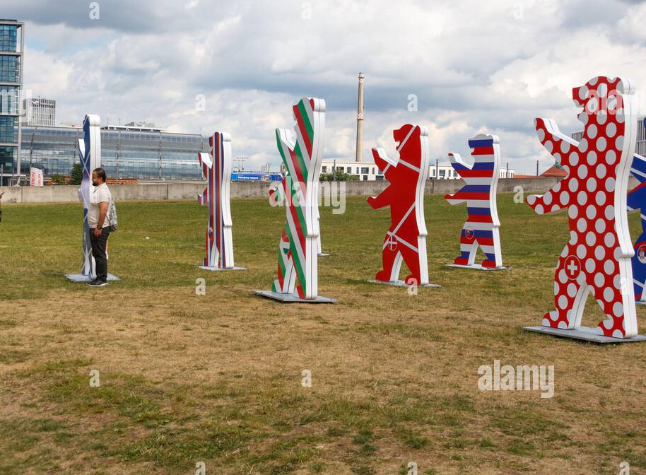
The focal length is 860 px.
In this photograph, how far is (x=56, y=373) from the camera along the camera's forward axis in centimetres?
818

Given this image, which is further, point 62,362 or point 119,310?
point 119,310

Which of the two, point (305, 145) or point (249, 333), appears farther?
point (305, 145)

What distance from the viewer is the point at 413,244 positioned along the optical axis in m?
14.8

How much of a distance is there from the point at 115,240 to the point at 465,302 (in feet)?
46.5

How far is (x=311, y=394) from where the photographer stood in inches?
290

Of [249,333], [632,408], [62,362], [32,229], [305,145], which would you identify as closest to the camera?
[632,408]

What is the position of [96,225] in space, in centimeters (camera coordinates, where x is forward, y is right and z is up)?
(1470, -388, 21)

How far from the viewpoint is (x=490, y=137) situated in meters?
17.8

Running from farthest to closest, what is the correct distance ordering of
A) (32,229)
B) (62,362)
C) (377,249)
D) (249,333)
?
(32,229), (377,249), (249,333), (62,362)

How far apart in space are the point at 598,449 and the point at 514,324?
17.1 feet

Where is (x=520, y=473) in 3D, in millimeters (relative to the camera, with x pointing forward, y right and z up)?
(5438, 1234, -1473)

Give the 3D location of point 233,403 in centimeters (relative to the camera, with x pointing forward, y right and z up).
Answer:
(708, -73, -136)

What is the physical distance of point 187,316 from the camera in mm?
11512

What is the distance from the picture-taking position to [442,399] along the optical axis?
7.27 metres

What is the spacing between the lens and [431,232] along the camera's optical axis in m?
26.8

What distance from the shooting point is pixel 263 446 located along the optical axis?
6.00 m

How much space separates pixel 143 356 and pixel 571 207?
5.18 metres

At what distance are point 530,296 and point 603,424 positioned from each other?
7552 millimetres

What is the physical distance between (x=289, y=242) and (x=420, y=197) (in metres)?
2.69

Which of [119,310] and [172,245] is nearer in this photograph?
[119,310]

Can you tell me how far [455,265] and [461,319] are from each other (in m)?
6.97

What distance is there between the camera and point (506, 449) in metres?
5.93
